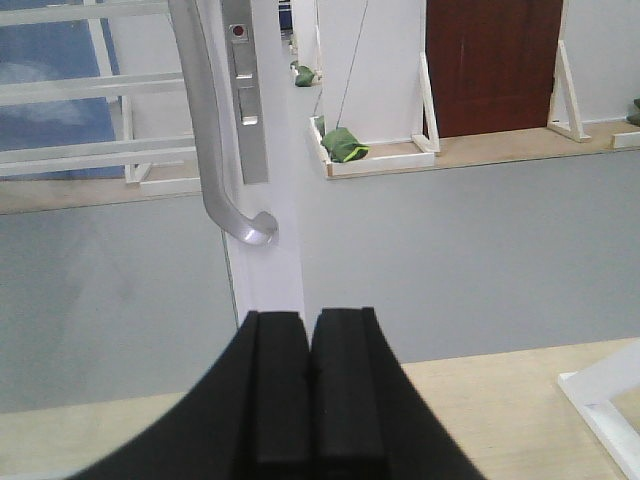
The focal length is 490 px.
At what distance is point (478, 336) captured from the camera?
1.627 metres

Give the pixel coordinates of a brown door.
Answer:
(490, 60)

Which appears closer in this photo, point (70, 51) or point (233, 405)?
point (233, 405)

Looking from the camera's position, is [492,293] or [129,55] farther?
[492,293]

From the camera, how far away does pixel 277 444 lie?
0.248ft

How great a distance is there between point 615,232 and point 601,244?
14.8 centimetres

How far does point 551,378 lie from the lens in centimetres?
131.6

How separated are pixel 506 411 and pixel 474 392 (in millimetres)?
92

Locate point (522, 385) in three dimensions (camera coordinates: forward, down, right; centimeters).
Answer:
(130.9, 43.6, 55.4)

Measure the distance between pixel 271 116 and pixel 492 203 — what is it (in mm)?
2247

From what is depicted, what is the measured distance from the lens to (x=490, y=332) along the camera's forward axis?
1.641 m

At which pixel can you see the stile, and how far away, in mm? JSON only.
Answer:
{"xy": [275, 150], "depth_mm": 500}

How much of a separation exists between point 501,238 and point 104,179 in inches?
77.86

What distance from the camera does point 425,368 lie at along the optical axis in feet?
4.627

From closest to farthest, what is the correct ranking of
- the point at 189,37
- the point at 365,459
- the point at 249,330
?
the point at 365,459 < the point at 249,330 < the point at 189,37

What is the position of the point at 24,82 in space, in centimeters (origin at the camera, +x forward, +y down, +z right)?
(47.1, -13.0, -27.2)

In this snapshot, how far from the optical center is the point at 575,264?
1.955 meters

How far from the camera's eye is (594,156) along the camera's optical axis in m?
2.919

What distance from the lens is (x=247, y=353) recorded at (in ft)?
0.311

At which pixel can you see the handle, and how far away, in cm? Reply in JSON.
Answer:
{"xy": [204, 131], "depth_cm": 43.5}
